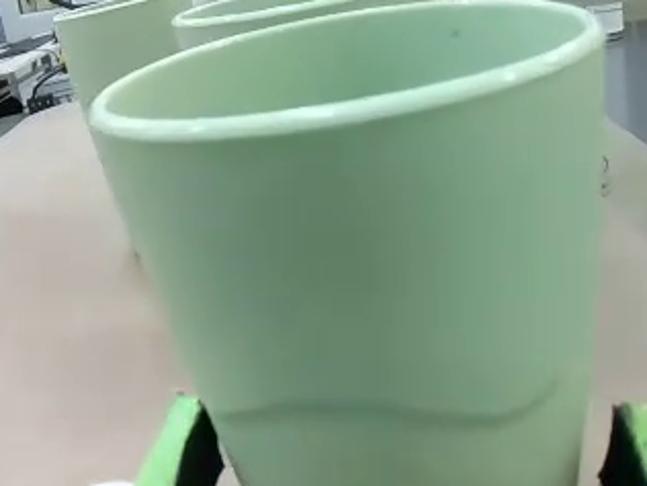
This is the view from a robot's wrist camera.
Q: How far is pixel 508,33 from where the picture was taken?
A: 11.5 cm
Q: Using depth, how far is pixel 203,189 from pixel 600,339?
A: 27.0 cm
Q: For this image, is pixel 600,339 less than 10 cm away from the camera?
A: no
